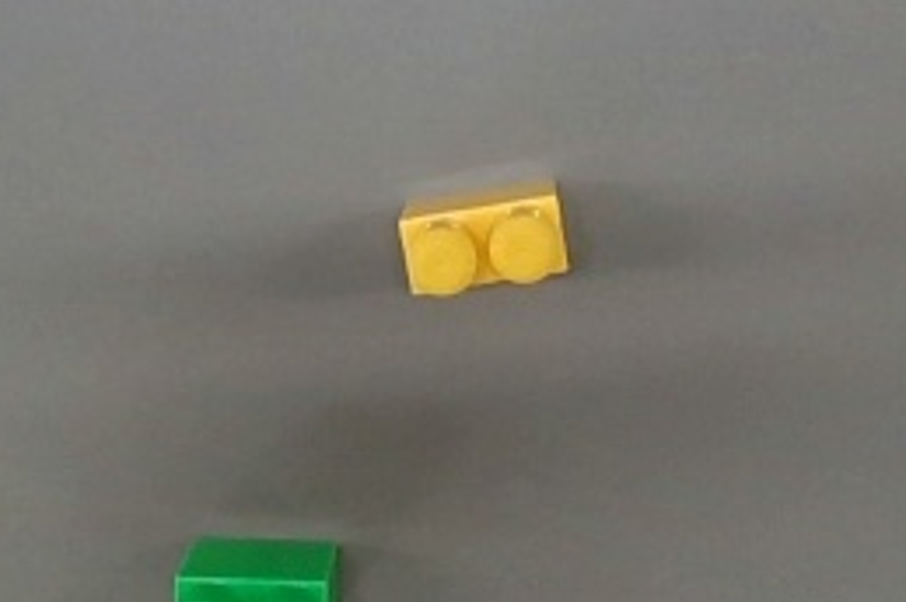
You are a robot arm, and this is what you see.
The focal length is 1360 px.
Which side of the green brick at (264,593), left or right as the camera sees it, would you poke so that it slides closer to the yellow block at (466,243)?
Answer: Left.
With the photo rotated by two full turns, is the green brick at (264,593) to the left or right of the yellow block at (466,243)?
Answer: Left.
